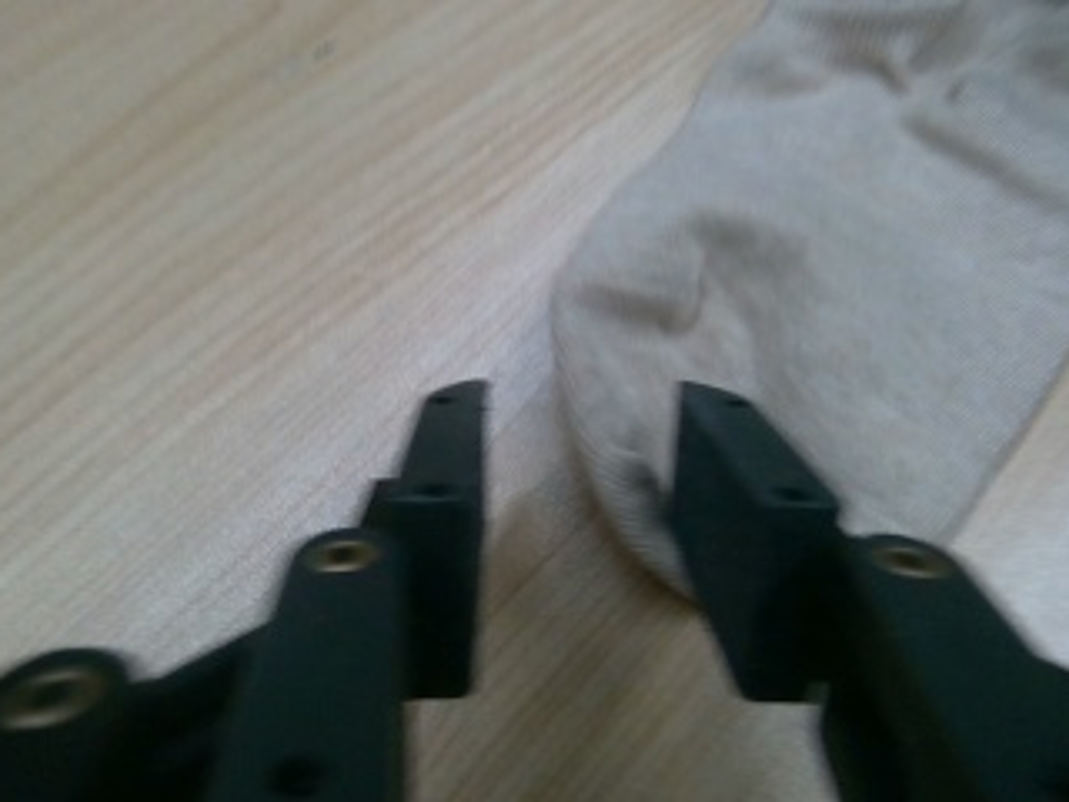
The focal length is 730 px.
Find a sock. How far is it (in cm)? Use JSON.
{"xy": [863, 252], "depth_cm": 12.7}
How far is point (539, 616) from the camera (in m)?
0.109
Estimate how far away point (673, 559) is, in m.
0.103
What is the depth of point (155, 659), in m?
0.110
